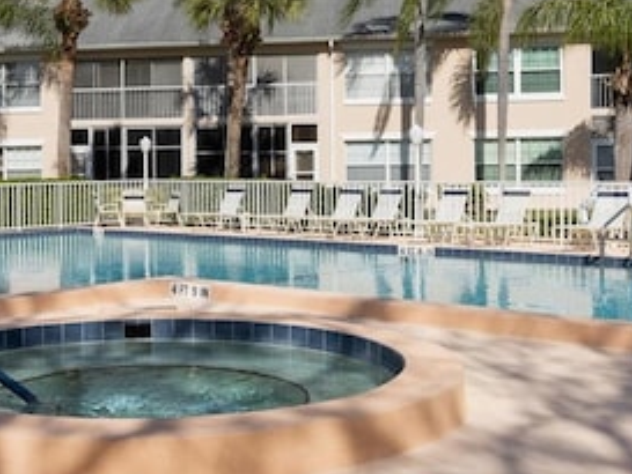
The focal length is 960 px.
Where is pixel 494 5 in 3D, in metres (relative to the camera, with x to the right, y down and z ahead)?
(4.27, -5.65, 23.90)

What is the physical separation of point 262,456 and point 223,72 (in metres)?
24.1

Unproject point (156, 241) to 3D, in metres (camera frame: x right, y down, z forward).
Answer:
(-3.21, 0.09, 19.04)

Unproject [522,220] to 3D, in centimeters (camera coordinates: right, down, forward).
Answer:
(335, -29, 1650)

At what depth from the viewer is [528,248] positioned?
51.3 ft

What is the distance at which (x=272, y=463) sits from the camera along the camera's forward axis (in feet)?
14.4

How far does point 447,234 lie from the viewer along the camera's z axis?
17533mm

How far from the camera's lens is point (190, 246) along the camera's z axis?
1822 centimetres

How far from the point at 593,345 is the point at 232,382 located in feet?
9.44

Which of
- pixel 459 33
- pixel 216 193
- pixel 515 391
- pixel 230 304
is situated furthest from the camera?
pixel 459 33

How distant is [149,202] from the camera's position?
838 inches

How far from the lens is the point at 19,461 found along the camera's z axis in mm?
4150

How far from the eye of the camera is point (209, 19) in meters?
24.3

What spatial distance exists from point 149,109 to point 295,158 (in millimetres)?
4554

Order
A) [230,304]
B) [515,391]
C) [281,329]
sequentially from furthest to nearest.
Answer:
[230,304], [281,329], [515,391]

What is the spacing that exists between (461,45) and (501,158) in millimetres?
5790

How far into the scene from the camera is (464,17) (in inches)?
1037

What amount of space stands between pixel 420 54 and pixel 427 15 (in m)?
0.99

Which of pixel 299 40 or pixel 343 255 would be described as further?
pixel 299 40

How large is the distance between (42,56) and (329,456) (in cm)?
2513

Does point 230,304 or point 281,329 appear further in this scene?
point 230,304

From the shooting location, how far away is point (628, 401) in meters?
6.11

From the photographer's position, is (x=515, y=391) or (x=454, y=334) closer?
(x=515, y=391)
